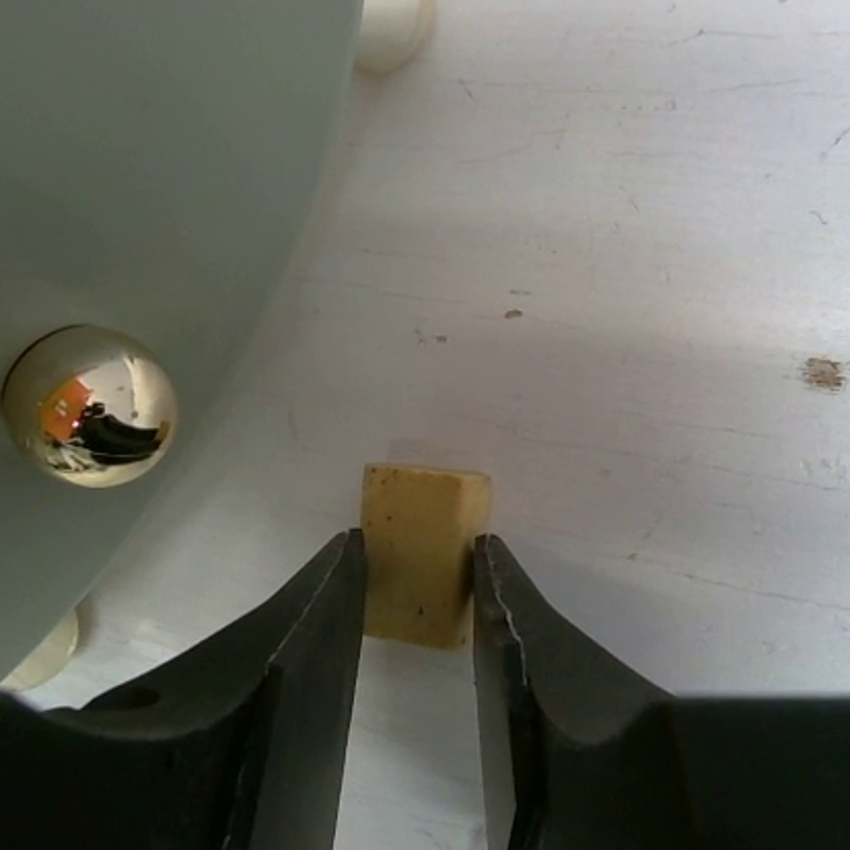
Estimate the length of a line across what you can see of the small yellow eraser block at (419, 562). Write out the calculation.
Actual size ≈ 3.3 cm
Endpoints: (412, 643), (429, 471)
Size in the image = √((429 - 412)² + (643 - 471)²) = 173 px
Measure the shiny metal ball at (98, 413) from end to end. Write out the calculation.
Actual size ≈ 2.3 cm
Endpoints: (30, 345), (151, 466)
Size in the image = √((151 - 30)² + (466 - 345)²) = 171 px
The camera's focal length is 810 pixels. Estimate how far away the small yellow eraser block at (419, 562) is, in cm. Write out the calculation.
Depth = focal length · actual size / size in the image = 810 · 3.3 / 173 = 15.5 cm
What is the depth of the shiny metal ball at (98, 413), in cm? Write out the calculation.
Depth = focal length · actual size / size in the image = 810 · 2.3 / 171 = 10.9 cm
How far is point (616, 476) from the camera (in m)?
0.145
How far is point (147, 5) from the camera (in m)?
0.097
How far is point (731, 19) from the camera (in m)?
0.138
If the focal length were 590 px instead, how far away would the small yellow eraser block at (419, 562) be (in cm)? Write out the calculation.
Depth = focal length · actual size / size in the image = 590 · 3.3 / 173 = 11.3 cm
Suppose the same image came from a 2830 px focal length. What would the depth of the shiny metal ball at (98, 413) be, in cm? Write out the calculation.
Depth = focal length · actual size / size in the image = 2830 · 2.3 / 171 = 38.1 cm
